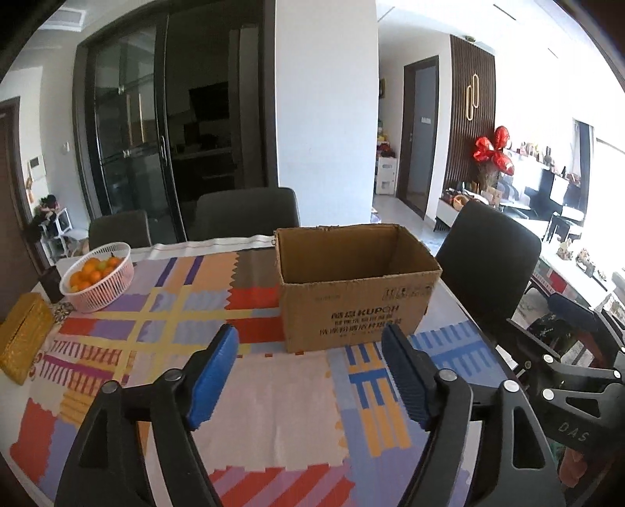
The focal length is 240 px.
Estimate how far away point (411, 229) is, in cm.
251.7
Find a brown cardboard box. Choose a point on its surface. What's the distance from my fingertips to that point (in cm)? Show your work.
Where the fingertips would meet: at (309, 327), depth ≈ 13.1 cm
Brown cardboard box: at (348, 263), depth ≈ 45.6 cm
Ahead = object depth - fingertip depth = 45.6 - 13.1 = 32.5 cm
Right of the fingertips ≈ 7.4 cm
Down from the fingertips ≈ -3.9 cm
Total distance = √(ahead² + right² + down²) = √(32.5² + 7.4² + (-3.9)²) = 33.6 cm
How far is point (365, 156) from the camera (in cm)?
133.3
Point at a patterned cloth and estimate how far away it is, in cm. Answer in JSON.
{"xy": [311, 428], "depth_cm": 26.5}
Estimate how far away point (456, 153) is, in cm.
199.9
